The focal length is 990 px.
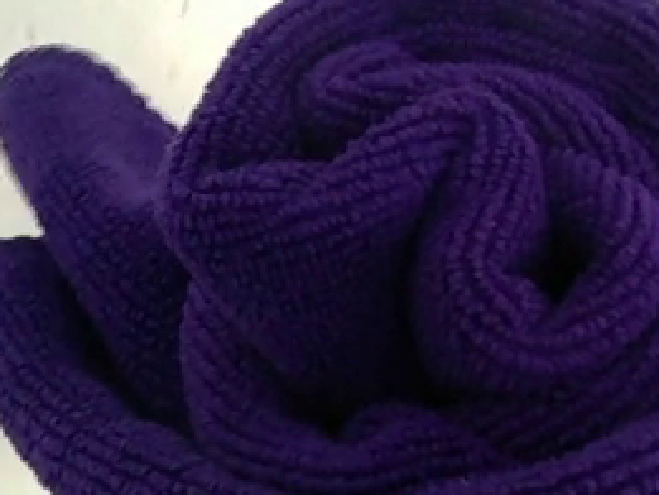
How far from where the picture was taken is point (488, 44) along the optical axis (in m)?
0.093

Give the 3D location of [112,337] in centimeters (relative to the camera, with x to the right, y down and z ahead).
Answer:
(-2.1, 0.9, 10.0)

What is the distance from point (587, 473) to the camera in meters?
0.074

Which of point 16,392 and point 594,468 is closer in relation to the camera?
point 594,468

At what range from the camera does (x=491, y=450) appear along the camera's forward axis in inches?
3.09

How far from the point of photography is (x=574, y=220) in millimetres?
83

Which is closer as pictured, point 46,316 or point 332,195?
point 332,195

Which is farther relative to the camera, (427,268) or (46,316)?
(46,316)

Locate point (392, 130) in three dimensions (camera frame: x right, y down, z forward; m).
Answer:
(0.005, -0.010, 0.084)

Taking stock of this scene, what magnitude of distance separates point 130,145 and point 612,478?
68 mm

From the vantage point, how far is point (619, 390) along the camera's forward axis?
78 millimetres

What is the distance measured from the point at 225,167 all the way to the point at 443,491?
0.034 metres

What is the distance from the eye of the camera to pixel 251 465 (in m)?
0.083

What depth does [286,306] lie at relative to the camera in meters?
0.084

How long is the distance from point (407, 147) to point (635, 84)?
0.077 ft

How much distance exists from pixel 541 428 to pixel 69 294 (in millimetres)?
53

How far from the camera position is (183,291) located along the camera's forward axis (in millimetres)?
100

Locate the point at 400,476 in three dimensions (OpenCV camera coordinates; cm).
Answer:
(0.6, 1.8, 7.9)

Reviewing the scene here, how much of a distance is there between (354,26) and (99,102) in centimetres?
4.2

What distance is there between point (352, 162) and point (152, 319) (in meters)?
0.028

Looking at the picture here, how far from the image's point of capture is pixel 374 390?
87 millimetres
